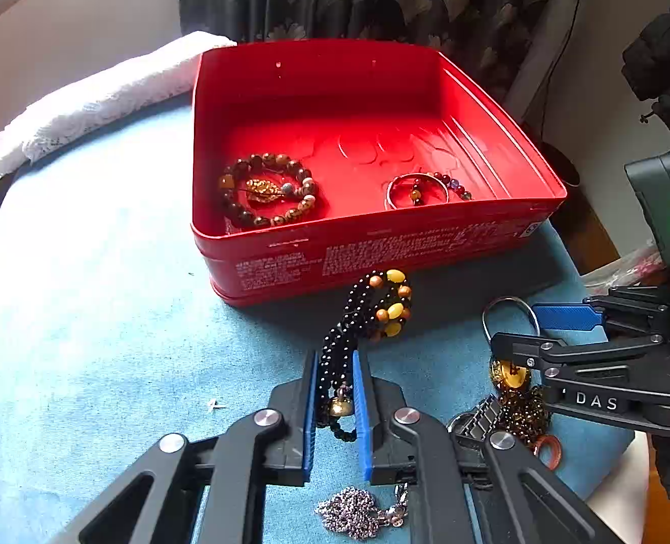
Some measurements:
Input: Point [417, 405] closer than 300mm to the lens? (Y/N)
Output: Y
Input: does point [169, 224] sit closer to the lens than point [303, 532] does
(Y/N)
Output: N
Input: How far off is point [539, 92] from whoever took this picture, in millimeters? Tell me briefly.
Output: The depth of point [539, 92] is 767mm.
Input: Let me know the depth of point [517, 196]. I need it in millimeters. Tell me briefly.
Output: The distance between the lens and point [517, 196] is 230mm.
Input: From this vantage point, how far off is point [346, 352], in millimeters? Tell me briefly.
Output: Measured from the camera, point [346, 352] is 116mm away.
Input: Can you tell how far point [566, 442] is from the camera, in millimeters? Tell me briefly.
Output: From the viewpoint of this photo, point [566, 442] is 150mm away.
